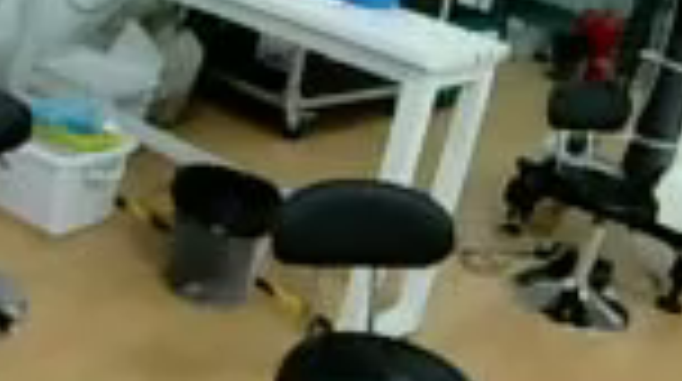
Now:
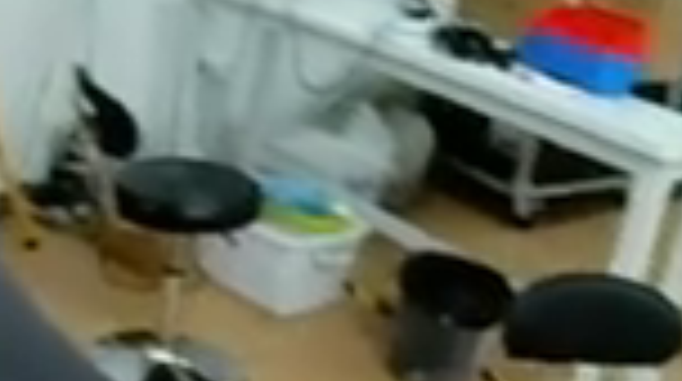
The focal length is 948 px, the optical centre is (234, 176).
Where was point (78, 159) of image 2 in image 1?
out of view
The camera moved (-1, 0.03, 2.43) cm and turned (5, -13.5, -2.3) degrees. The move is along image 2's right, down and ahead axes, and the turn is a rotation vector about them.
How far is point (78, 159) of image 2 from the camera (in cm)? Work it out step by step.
Same point in image 1: out of view, so can't triangulate
Estimated depth ≈ 280.7 cm
